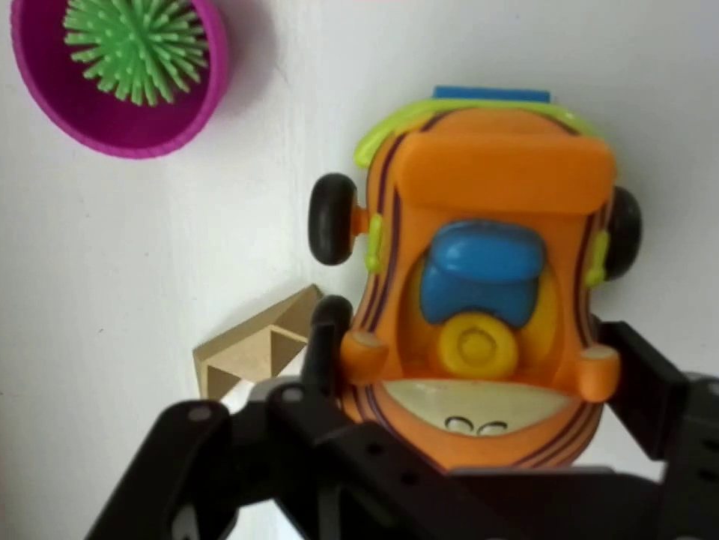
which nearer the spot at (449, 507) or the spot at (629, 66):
spot at (449, 507)
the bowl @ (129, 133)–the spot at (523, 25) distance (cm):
12.6
